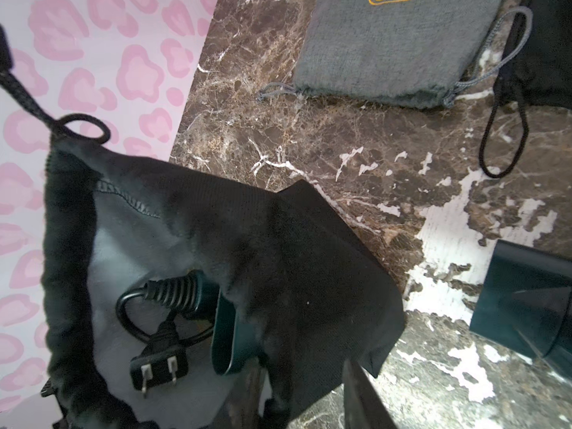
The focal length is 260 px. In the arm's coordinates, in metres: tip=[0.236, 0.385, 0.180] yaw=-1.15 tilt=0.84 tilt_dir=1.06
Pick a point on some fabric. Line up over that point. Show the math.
Fabric: at (390, 47)
Where the gripper would land: (300, 371)
Offset right in the image ≈ 0.002 m
Offset up in the image ≈ 0.250 m
Image right, in the arm's axes = (cos(yaw), sin(yaw)) = (cos(-1.15), sin(-1.15)) = (0.408, -0.913)
Image up, in the arm's axes = (-sin(yaw), cos(yaw)) = (0.913, 0.408)
Move = offset right × image right + offset up × image up = 0.002 × (0.408, -0.913) + 0.250 × (0.913, 0.408) = (0.229, 0.100) m
New position = tip + move = (0.236, 0.385) + (0.229, 0.100) = (0.465, 0.485) m
Length of the move = √(0.229² + 0.100²) = 0.250 m
Already lined up (within 0.02 m)? 0.250 ≥ 0.02, so no
